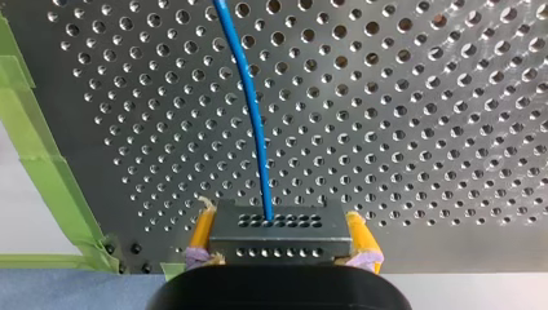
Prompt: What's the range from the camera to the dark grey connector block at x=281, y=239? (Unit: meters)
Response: 0.11 m.

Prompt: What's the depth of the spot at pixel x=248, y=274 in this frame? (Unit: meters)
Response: 0.08 m.

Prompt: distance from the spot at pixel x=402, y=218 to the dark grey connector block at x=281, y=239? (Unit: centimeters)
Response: 25 cm.

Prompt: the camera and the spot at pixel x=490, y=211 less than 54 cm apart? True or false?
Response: True.

